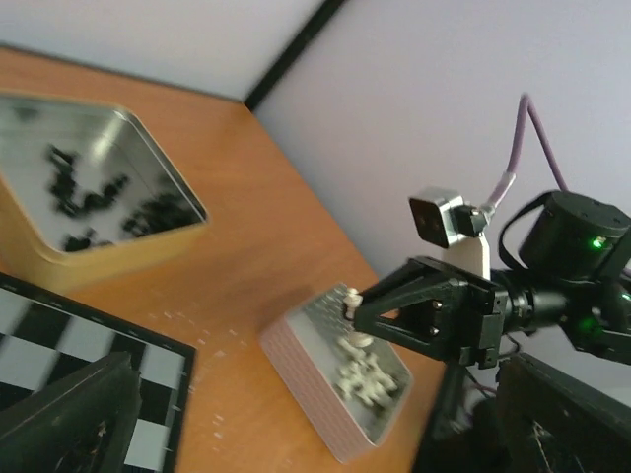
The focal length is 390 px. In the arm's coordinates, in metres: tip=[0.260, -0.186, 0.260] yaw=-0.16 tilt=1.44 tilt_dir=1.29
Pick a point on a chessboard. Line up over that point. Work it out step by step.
Chessboard: at (53, 335)
Spot straight below the gripper: below the picture
Gap right in the picture ≈ -0.050 m
Gap up in the picture ≈ 0.130 m
Picture right, in the arm's axes = (cos(yaw), sin(yaw)) = (cos(-0.16), sin(-0.16)) = (0.987, -0.159)
Picture up, in the arm's axes = (-sin(yaw), cos(yaw)) = (0.159, 0.987)
Move = gap right × picture right + gap up × picture up = -0.050 × (0.987, -0.159) + 0.130 × (0.159, 0.987) = (-0.029, 0.136) m
Target = tip + move = (0.260, -0.186) + (-0.029, 0.136) = (0.231, -0.050) m
Distance to move = √((-0.029)² + 0.136²) = 0.139 m
Already lined up (within 0.02 m)? 0.139 ≥ 0.02, so no
